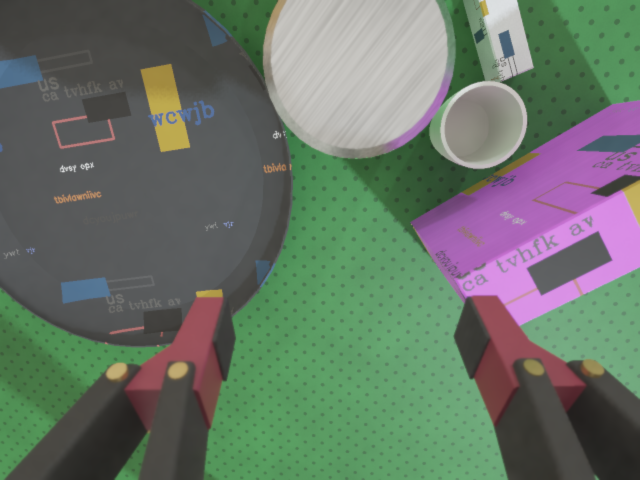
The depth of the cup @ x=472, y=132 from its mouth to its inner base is 4.0 centimeters.
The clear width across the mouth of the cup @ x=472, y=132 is 4.1 centimeters.
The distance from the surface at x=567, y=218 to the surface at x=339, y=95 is 10.2 centimeters.
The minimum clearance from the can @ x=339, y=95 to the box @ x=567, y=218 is 5.8 centimeters.
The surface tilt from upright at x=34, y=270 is 69 deg.
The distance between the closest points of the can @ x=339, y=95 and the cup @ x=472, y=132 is 1.4 centimeters.
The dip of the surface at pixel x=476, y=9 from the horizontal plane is 89 deg.
